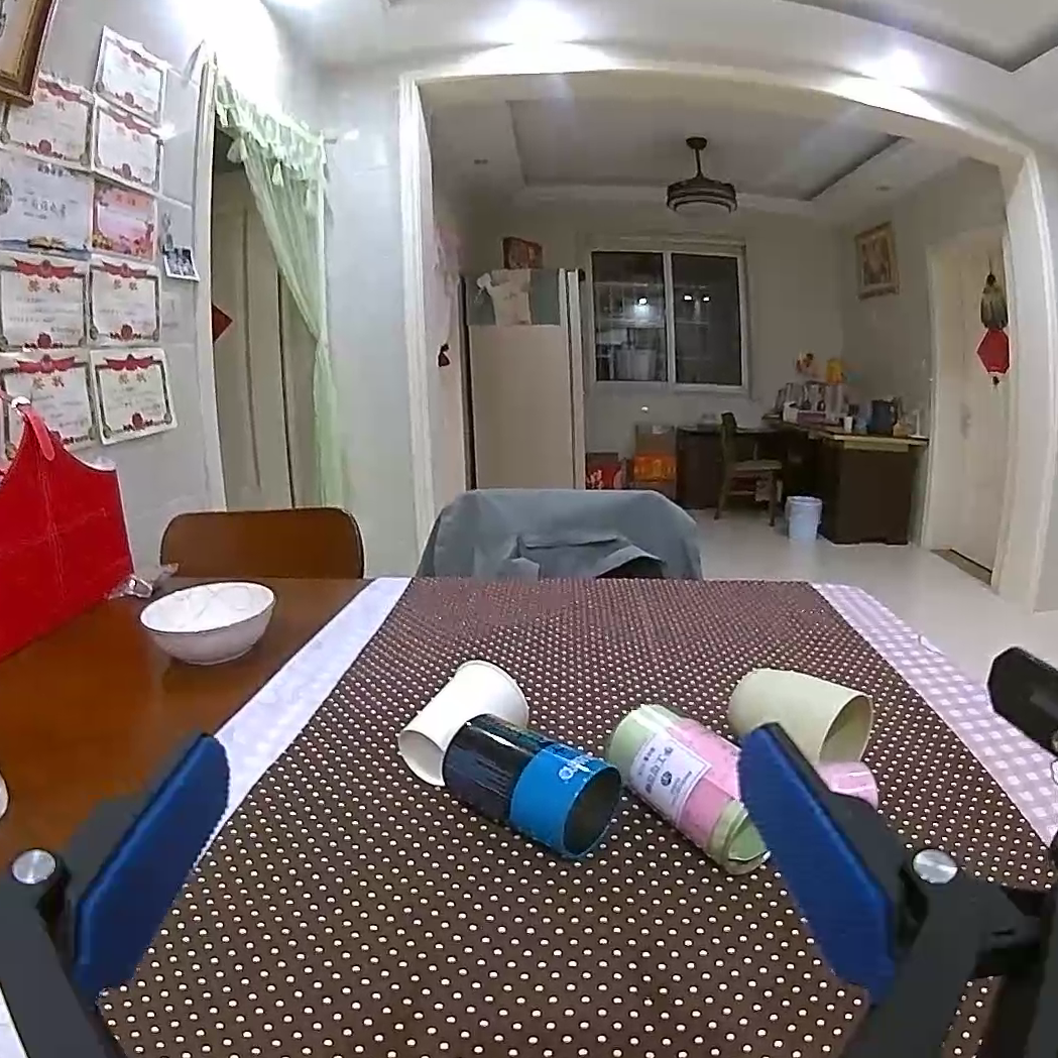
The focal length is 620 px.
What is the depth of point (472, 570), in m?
1.142
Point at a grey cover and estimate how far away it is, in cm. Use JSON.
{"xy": [516, 536], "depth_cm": 114.4}
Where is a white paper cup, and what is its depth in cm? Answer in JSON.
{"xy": [477, 691], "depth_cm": 46.3}
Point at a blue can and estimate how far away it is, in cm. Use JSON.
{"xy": [527, 782], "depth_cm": 36.4}
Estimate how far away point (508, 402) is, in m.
3.941
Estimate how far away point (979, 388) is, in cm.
285.7
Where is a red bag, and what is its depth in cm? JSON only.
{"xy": [40, 550], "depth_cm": 74.3}
